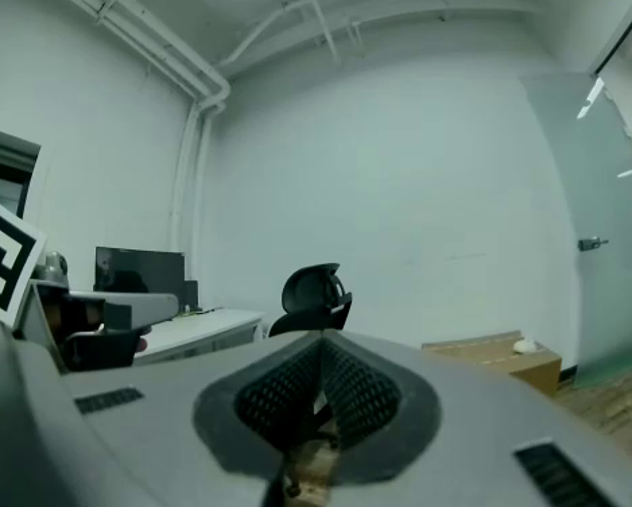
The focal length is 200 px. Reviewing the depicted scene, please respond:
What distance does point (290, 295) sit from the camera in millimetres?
744

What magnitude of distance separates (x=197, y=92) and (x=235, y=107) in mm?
535

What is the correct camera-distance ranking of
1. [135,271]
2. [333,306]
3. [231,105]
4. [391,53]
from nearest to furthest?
1. [333,306]
2. [135,271]
3. [391,53]
4. [231,105]

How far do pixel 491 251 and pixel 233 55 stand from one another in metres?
2.76

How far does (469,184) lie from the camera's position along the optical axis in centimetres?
118.5

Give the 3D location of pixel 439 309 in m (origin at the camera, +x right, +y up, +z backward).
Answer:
(0.848, -0.401, -1.263)

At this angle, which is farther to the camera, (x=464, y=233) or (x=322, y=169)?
(x=322, y=169)

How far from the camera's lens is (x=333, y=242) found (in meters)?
1.54

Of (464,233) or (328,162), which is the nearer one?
(464,233)

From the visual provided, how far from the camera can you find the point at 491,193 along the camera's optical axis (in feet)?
3.69

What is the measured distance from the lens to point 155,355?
78.2 centimetres

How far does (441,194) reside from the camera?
126.3 cm

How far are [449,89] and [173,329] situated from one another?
8.958 ft

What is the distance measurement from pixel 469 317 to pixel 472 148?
122.5cm

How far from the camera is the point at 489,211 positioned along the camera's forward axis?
1.14 meters

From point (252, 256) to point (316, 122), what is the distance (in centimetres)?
136.2

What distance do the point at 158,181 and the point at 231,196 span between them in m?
0.70

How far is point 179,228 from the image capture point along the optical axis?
1.61 m

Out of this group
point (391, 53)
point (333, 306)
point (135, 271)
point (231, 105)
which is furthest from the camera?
point (231, 105)

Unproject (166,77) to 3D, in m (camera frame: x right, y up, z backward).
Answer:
(-1.505, 1.688, -1.304)

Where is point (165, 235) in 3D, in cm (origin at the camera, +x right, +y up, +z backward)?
(-129.5, 13.1, -151.4)

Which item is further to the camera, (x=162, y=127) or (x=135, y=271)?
(x=162, y=127)

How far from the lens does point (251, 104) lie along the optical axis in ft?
6.31
